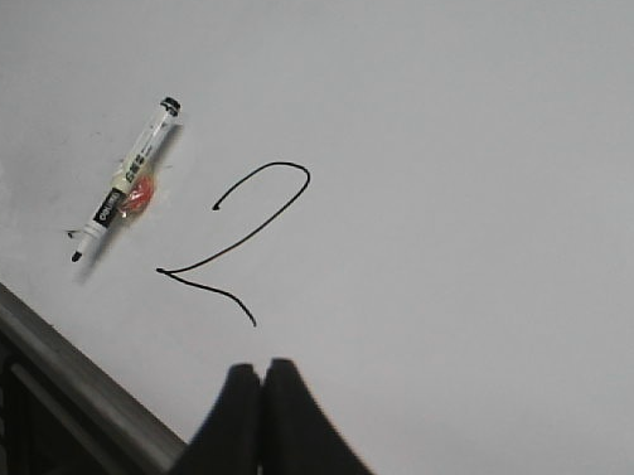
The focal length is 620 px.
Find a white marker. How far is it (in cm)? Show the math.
Pixel: (160, 121)
Endpoints: (74, 261), (174, 99)
Size in the image = sqrt((174 - 74)**2 + (261 - 99)**2) = 190 px
Actual size ~ 13.9 cm
Depth = focal length * actual size / size in the image = 620 * 13.9 / 190 = 45.4 cm
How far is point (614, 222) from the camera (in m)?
0.29
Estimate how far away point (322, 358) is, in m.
0.33
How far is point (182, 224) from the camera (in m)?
0.43
